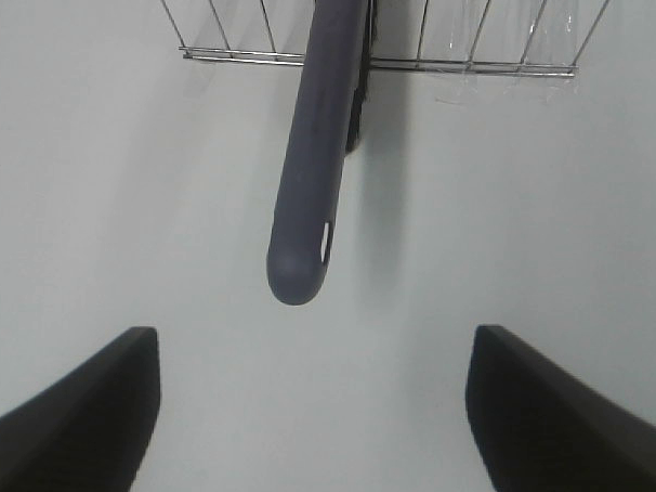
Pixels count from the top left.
Is the brush handle near (x=312, y=167) less than 8 cm away from the gripper tips or not?

Nope

